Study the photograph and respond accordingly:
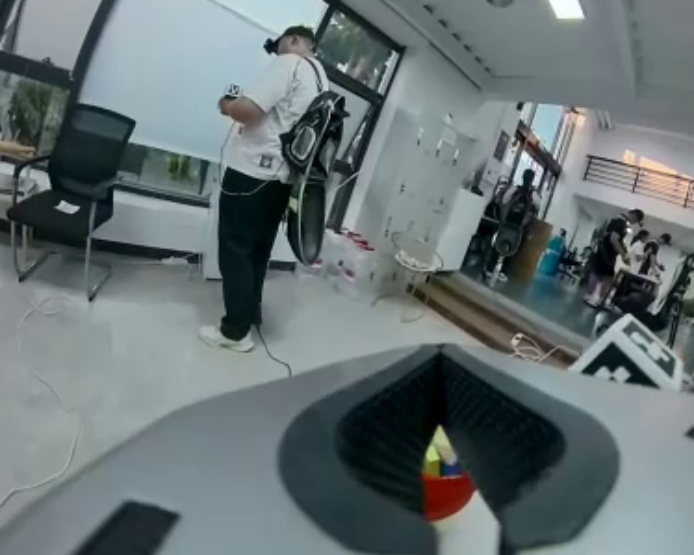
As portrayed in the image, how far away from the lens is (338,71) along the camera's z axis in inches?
86.89

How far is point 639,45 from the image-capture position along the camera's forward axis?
0.838 metres

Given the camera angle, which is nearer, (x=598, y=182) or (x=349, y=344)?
(x=349, y=344)

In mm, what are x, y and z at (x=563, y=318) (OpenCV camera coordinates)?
(2215, 550, 2421)

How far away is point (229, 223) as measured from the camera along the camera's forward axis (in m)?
1.372

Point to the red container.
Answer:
(448, 492)

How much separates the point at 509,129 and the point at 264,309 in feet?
12.998

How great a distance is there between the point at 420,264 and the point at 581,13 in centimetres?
225.0

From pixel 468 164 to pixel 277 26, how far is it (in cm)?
227.9

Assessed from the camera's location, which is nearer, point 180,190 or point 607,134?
point 180,190

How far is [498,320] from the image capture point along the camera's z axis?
2.435 meters

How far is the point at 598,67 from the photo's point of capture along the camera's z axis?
1.352m

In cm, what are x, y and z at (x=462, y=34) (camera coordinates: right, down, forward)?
(101.7, -241.9, 194.9)

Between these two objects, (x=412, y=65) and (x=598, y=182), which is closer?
(x=412, y=65)

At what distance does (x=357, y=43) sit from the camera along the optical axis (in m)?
2.139

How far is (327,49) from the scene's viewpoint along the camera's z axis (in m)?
2.066

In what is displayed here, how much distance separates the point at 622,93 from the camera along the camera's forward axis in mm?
1347

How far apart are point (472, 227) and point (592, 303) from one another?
2288 millimetres
